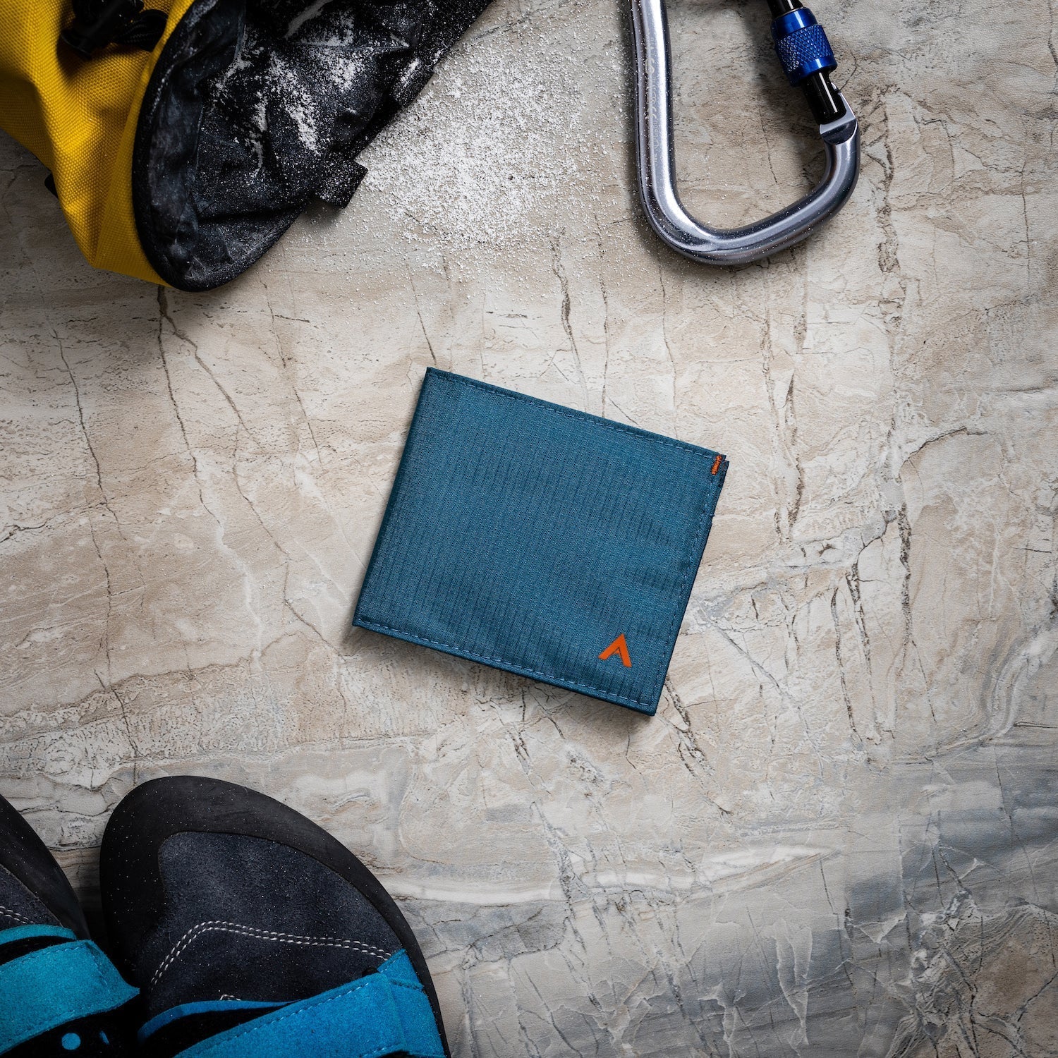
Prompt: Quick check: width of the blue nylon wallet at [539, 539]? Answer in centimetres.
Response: About 11.0 centimetres.

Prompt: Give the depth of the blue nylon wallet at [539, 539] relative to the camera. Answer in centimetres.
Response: About 37.7 centimetres.

